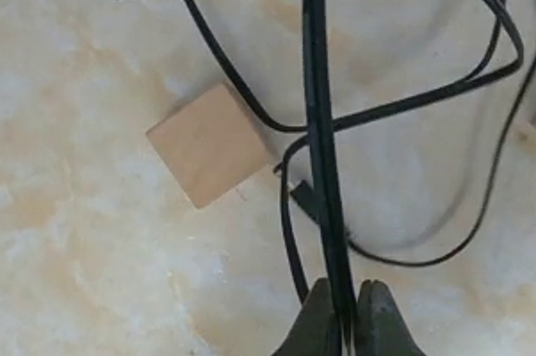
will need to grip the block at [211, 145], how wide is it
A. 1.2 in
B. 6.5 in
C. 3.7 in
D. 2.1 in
A
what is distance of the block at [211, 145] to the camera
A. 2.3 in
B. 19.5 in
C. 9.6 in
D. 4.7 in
C
